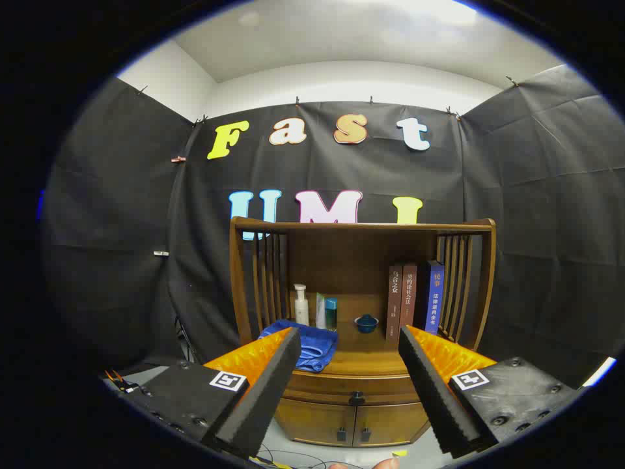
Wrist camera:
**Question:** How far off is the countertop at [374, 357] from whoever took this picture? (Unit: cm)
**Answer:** About 43.4 cm.

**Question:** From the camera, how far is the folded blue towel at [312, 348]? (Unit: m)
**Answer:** About 0.418 m.

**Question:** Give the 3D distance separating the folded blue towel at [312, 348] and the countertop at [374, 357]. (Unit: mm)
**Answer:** About 164 mm.

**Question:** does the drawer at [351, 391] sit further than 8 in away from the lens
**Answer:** Yes.

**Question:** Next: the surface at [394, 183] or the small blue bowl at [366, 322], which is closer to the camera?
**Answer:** The small blue bowl at [366, 322].

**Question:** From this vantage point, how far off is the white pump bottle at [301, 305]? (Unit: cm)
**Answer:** About 61.4 cm.

